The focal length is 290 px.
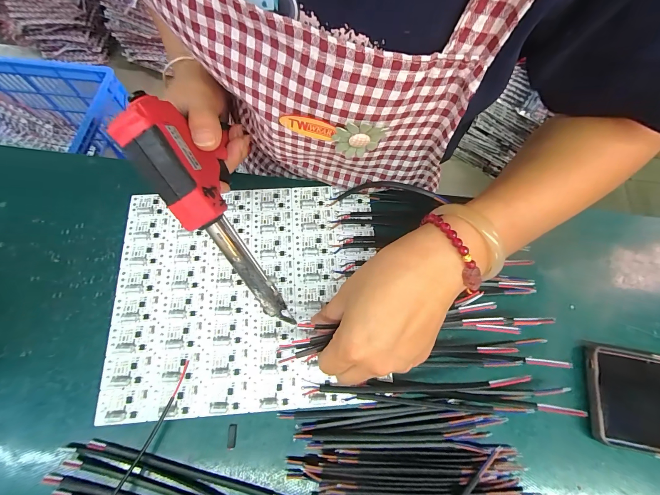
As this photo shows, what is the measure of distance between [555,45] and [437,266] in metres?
0.146

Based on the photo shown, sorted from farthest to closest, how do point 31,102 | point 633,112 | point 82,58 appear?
point 82,58 → point 31,102 → point 633,112

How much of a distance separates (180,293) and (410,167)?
0.236 m

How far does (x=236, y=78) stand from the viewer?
7.63 inches

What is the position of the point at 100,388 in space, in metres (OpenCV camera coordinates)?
(-0.187, 0.115, 0.240)

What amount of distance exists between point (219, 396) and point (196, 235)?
0.147m

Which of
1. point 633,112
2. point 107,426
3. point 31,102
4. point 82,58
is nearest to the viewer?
point 633,112

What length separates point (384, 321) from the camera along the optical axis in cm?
18.3

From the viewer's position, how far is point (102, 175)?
303 millimetres

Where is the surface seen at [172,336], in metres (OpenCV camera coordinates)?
(-0.137, 0.077, 0.255)

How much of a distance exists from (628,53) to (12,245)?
1.607ft

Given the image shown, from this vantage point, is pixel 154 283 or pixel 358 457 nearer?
pixel 358 457

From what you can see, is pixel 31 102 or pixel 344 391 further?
pixel 31 102

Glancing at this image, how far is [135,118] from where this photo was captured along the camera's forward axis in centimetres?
17.7

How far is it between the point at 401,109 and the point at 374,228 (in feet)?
0.418

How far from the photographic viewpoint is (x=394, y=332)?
0.605ft

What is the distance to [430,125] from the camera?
211 millimetres

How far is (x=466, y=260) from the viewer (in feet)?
0.603

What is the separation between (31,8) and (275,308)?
5.564 ft

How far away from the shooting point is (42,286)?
266 mm

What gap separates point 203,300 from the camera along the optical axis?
10.49 inches

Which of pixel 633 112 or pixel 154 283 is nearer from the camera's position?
pixel 633 112

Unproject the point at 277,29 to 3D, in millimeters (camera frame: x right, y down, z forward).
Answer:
(-28, -117, 158)
